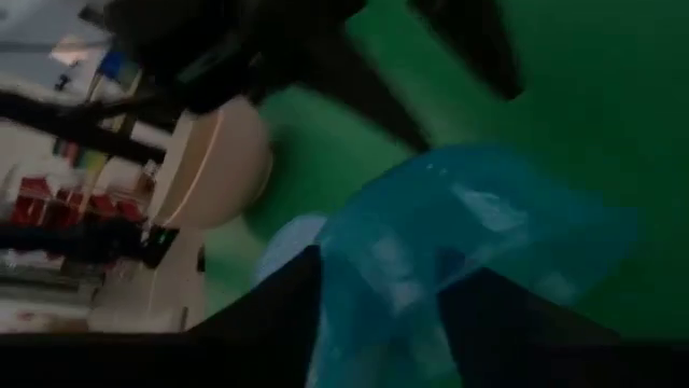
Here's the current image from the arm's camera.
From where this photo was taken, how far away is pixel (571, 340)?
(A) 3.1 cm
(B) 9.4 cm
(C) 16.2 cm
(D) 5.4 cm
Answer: (D)
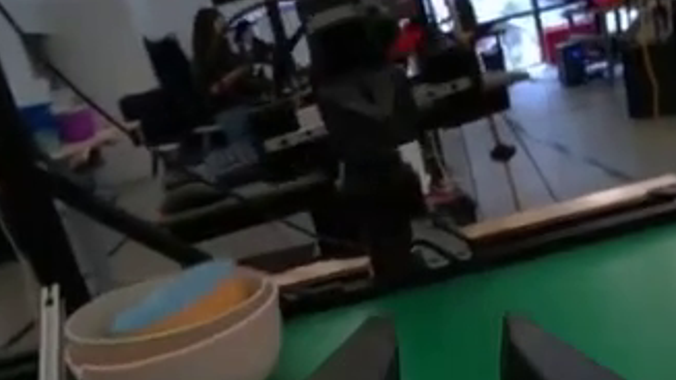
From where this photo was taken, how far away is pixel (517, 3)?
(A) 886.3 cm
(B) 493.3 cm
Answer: (B)
